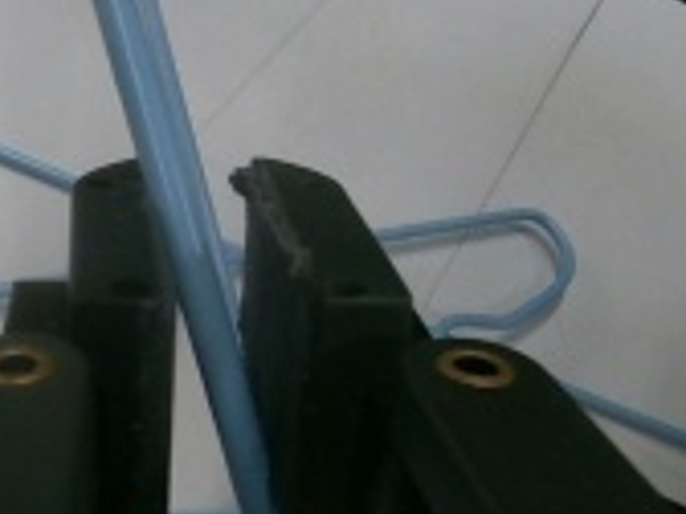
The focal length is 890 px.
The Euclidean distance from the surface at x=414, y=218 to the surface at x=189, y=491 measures 13.2 cm.
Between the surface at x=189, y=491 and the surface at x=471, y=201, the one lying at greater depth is the surface at x=471, y=201.
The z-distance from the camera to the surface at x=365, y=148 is 32.3 cm.
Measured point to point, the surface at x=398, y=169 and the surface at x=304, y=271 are 23.5 cm apart.
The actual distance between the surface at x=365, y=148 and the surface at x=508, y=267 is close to 6.3 cm.
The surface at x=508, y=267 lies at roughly 31.6 cm from the camera.
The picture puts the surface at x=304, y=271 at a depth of 9.2 cm.
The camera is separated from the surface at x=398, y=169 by 32.3 cm.
